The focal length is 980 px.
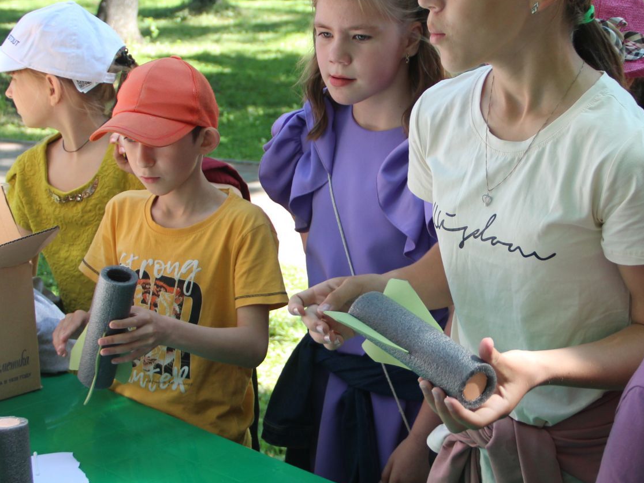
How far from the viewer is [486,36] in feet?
5.18

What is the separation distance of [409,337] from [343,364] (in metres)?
0.93

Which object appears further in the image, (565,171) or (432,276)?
(432,276)

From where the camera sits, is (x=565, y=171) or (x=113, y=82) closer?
(x=565, y=171)

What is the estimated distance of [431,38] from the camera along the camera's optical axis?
5.45 feet

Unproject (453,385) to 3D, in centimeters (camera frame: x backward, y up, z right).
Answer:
(-136, -20, 18)

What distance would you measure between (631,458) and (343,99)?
4.11 feet

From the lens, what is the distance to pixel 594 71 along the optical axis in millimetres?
1639

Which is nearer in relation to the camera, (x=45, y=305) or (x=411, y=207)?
(x=411, y=207)

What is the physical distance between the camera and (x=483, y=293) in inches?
65.4

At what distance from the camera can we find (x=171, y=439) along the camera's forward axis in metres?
2.06

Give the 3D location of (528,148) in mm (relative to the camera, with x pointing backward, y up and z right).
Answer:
(-1595, 154, 341)

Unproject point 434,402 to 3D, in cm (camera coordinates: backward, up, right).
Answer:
(-141, -24, 16)

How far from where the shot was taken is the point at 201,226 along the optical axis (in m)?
2.39

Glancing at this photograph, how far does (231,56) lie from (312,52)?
11.4 metres

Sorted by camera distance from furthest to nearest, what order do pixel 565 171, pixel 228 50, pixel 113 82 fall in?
1. pixel 228 50
2. pixel 113 82
3. pixel 565 171

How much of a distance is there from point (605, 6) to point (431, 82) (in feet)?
1.43

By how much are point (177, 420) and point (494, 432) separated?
798mm

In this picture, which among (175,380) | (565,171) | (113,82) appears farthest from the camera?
(113,82)

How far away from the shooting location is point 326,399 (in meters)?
2.40

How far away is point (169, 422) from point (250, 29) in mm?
14743

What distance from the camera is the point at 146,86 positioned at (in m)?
2.41

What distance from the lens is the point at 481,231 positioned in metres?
1.64
